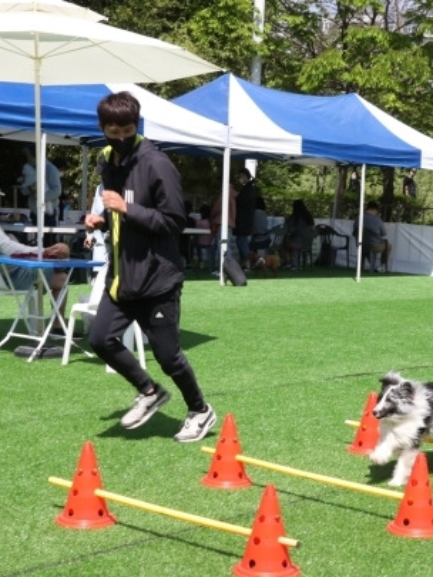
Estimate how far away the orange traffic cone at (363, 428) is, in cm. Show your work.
Edges: (375, 392), (357, 454)
Actual size ≈ 37.3 cm
Size in pixels = sqrt((375 - 357)^2 + (454 - 392)^2) = 65 px
Focal length ≈ 1050 px
Distance = focal length * actual size / size in pixels = 1050 * 37.3 / 65 = 602.5 cm
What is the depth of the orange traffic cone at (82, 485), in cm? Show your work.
Edges: (84, 442), (109, 526)
Actual size ≈ 37.4 cm
Size in pixels = sqrt((109 - 84)^2 + (526 - 442)^2) = 88 px
Distance = focal length * actual size / size in pixels = 1050 * 37.4 / 88 = 446.2 cm
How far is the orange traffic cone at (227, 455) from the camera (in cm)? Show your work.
Edges: (225, 415), (245, 488)
Actual size ≈ 37.3 cm
Size in pixels = sqrt((245 - 225)^2 + (488 - 415)^2) = 76 px
Distance = focal length * actual size / size in pixels = 1050 * 37.3 / 76 = 515.3 cm
